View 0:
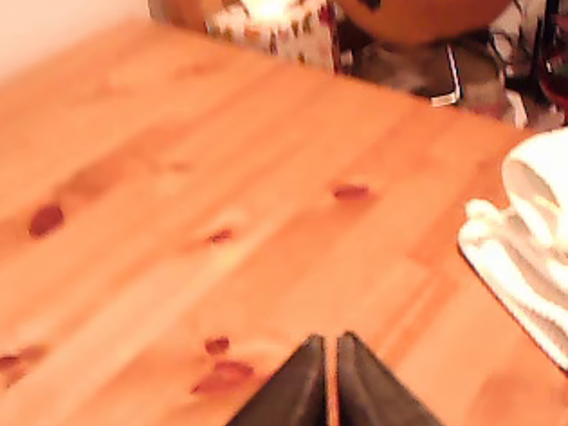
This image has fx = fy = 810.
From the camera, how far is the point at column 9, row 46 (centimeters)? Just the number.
81.2
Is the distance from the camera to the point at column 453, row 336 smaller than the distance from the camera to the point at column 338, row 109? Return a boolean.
true
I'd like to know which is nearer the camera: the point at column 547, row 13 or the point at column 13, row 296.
point at column 13, row 296
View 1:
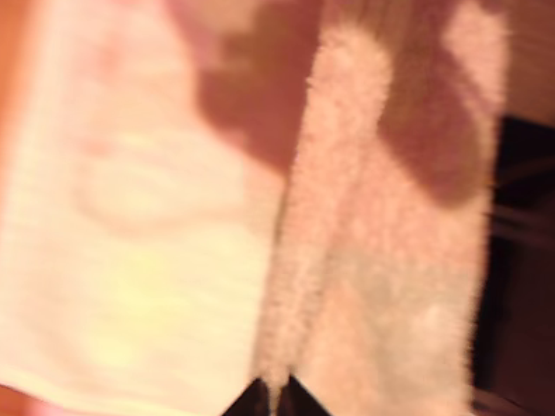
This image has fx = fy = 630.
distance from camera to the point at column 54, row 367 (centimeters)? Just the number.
20.5
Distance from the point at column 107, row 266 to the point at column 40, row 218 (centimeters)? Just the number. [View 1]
2.8
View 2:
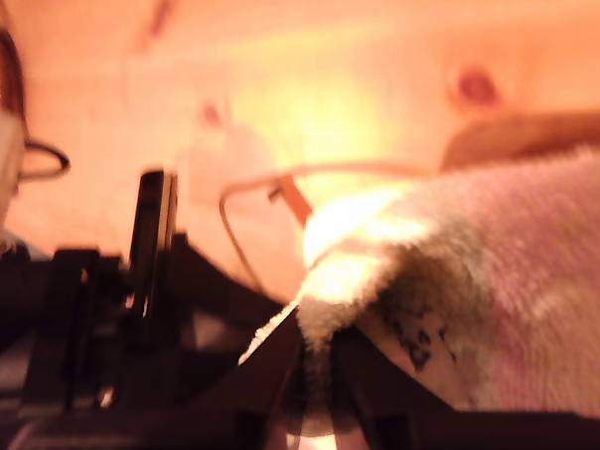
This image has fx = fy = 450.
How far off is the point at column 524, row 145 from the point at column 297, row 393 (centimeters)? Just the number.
11.0
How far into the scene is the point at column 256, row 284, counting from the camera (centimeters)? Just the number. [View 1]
21.3
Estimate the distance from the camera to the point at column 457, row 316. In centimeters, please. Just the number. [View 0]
51.8
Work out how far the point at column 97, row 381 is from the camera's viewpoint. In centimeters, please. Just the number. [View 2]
14.7
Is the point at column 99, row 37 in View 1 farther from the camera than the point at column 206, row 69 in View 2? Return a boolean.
false
